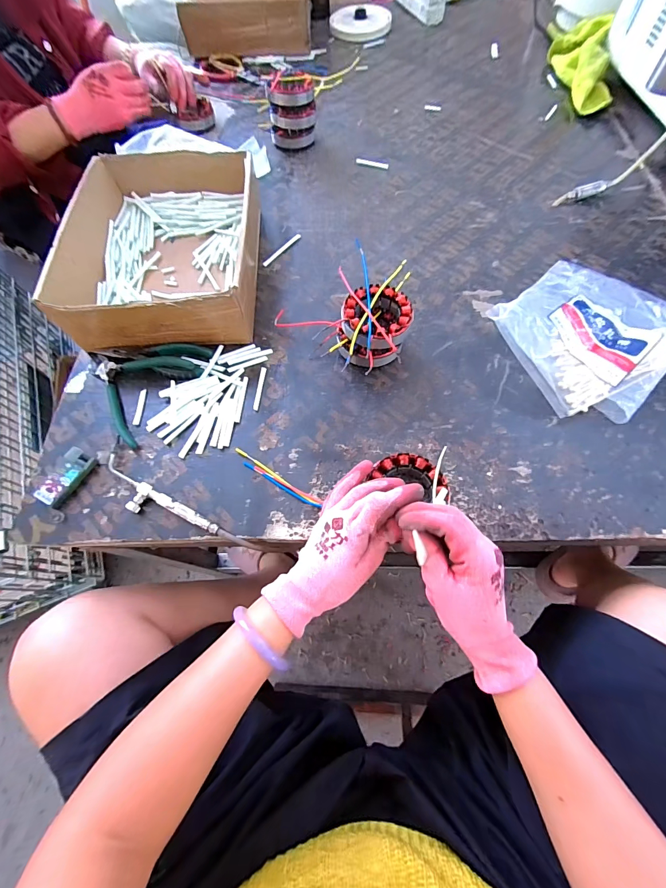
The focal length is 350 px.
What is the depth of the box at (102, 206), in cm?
51.4
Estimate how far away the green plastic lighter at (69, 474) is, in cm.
39.9
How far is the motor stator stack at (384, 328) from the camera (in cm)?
45.3
